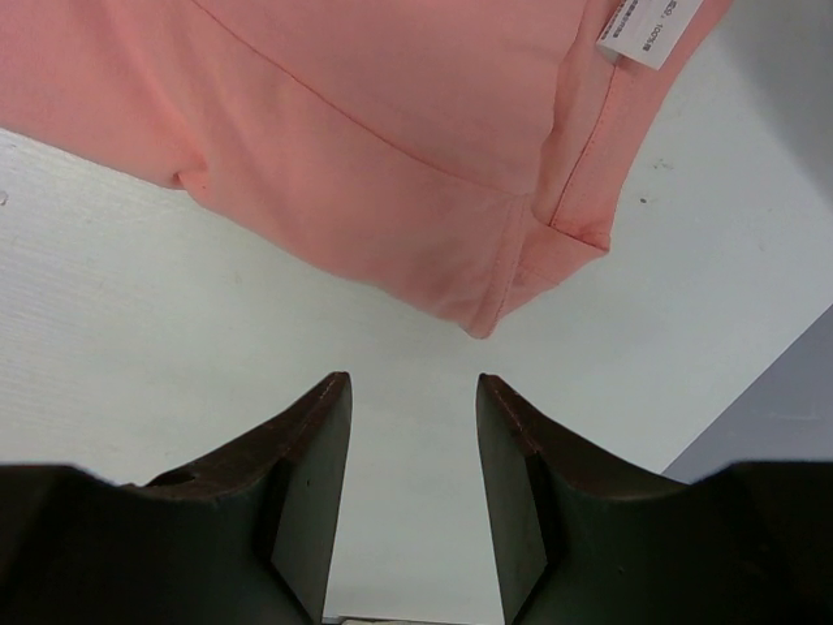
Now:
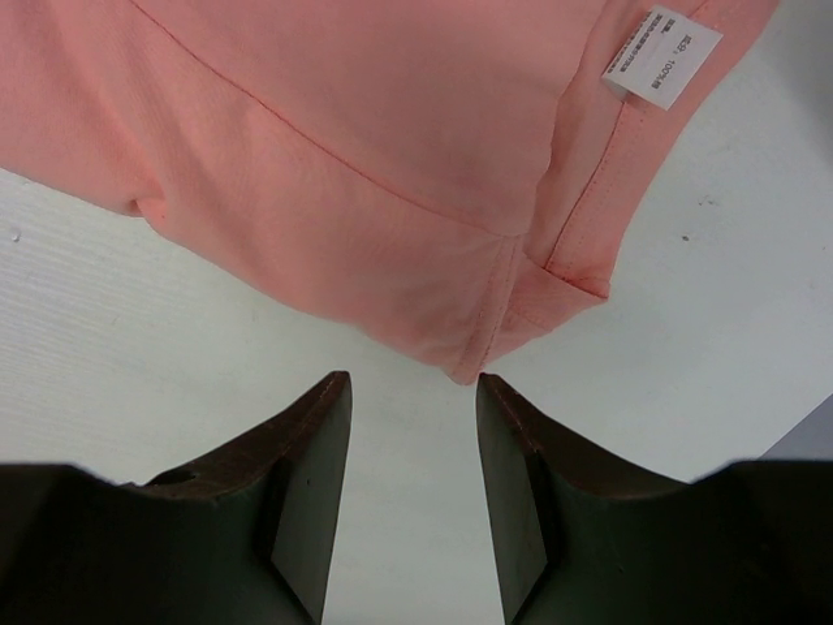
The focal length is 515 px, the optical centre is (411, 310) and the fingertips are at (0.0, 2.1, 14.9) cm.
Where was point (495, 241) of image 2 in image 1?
[505, 200]
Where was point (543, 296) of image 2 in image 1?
[550, 251]
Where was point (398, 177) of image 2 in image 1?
[418, 143]
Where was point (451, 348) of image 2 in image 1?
[468, 302]
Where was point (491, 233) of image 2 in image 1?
[502, 193]
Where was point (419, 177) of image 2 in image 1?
[434, 141]
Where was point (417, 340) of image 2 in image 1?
[435, 297]
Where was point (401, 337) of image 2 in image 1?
[420, 295]
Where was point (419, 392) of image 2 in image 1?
[430, 352]
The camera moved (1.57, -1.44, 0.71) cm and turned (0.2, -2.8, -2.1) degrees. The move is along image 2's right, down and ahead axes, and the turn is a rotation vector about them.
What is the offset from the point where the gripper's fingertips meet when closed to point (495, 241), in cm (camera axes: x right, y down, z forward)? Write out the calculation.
Same point in image 1: (505, 200)
Lens distortion: small
Without the rotation = (505, 200) rotated by (-0.2, 2.8, 2.1) degrees = (535, 205)
Shift in x = 535 - 495 = 40 px
Pixels from centre = 535 - 411 = 124 px
Depth = (focal length × move right - pixels from centre × move ahead) / shift = (515 × 1.57 - 124 × 0.71) / 40 = (808.55 - 88.04) / 40 = 720.51 / 40 = 18.0 cm
Right of the camera = (x - centre x) × depth / focal length = (495 - 411) × 18.0 / 515 = 2.9 cm
Down from the camera = (y - centre y) × depth / focal length = (241 - 310) × 18.0 / 515 = -2.4 cm
Offset = (right, down, depth) - fingertips = (2.9, -2.4, 18.0) - (0.0, 2.1, 14.9) = (2.9, -4.5, 3.1) cm
Between the fingers? no
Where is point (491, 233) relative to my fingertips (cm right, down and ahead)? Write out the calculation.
Same point in image 1: (502, 193)
Lens distortion: small
Without the rotation = (502, 193) rotated by (-0.2, 2.8, 2.1) degrees = (532, 198)
Shift in x = 532 - 491 = 41 px
Pixels from centre = 532 - 411 = 121 px
Depth = (focal length × move right - pixels from centre × move ahead) / shift = (515 × 1.57 - 121 × 0.71) / 41 = (808.55 - 85.91) / 41 = 722.64 / 41 = 17.6 cm
Right of the camera = (x - centre x) × depth / focal length = (491 - 411) × 17.6 / 515 = 2.7 cm
Down from the camera = (y - centre y) × depth / focal length = (233 - 310) × 17.6 / 515 = -2.6 cm
Offset = (right, down, depth) - fingertips = (2.7, -2.6, 17.6) - (0.0, 2.1, 14.9) = (2.7, -4.7, 2.7) cm
Between the fingers? no
